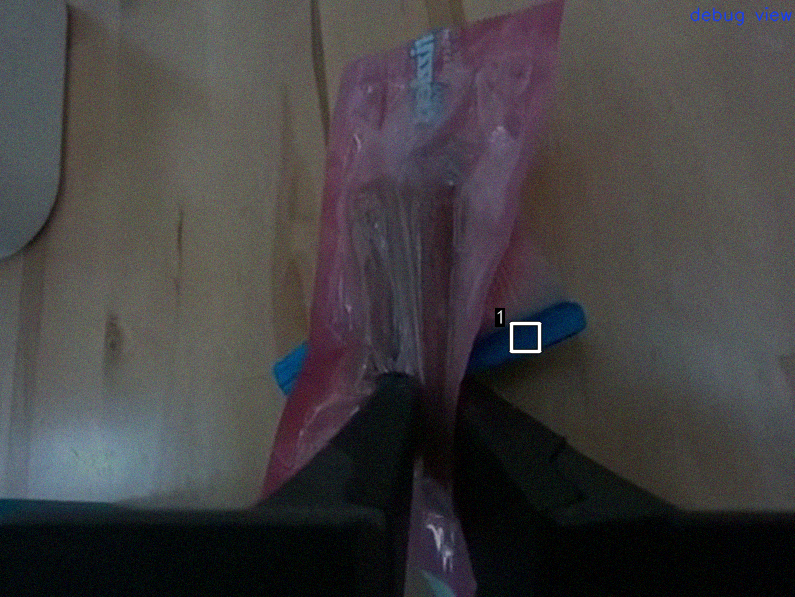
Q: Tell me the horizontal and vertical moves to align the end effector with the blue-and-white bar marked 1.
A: Jog 1.8 centimeters right and 1.3 centimeters up.
